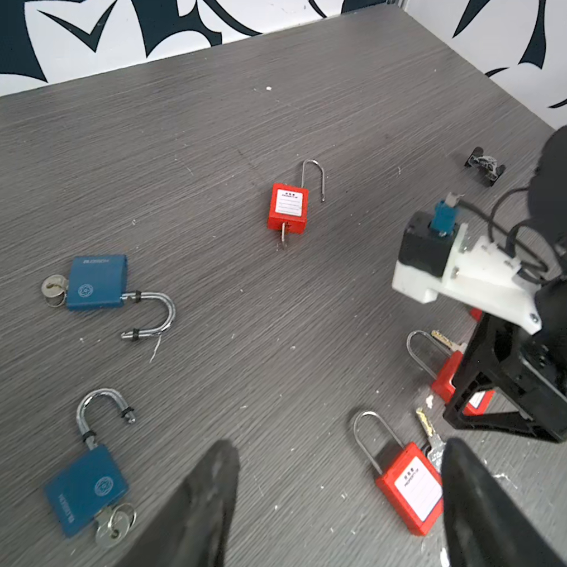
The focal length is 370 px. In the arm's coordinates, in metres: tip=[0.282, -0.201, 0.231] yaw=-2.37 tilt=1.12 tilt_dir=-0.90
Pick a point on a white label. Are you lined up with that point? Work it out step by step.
White label: at (416, 483)
Where the gripper would land if it went straight down: (269, 519)
Gap right in the picture ≈ 0.108 m
Gap up in the picture ≈ 0.021 m
Picture right, in the arm's axes = (cos(yaw), sin(yaw)) = (cos(-2.37), sin(-2.37)) = (-0.717, -0.697)
Picture up, in the arm's axes = (-sin(yaw), cos(yaw)) = (0.697, -0.717)
Move = gap right × picture right + gap up × picture up = 0.108 × (-0.717, -0.697) + 0.021 × (0.697, -0.717) = (-0.063, -0.090) m
Target = tip + move = (0.282, -0.201) + (-0.063, -0.090) = (0.219, -0.291) m
Length of the move = √((-0.063)² + (-0.090)²) = 0.110 m
Lined up (within 0.02 m)? 0.110 ≥ 0.02, so no
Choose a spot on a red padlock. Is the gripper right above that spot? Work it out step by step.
Red padlock: at (289, 197)
Where the gripper would land if it went straight down: (269, 519)
Gap right in the picture ≈ -0.005 m (as if seen from straight overhead; perspective puts the point's pixel right of the landing spot)
Gap up in the picture ≈ 0.267 m
Picture right, in the arm's axes = (cos(yaw), sin(yaw)) = (cos(-2.37), sin(-2.37)) = (-0.717, -0.697)
Picture up, in the arm's axes = (-sin(yaw), cos(yaw)) = (0.697, -0.717)
Move = gap right × picture right + gap up × picture up = -0.005 × (-0.717, -0.697) + 0.267 × (0.697, -0.717) = (0.190, -0.188) m
Target = tip + move = (0.282, -0.201) + (0.190, -0.188) = (0.472, -0.389) m
Length of the move = √(0.190² + (-0.188)²) = 0.267 m
Lined up (within 0.02 m)? 0.267 ≥ 0.02, so no
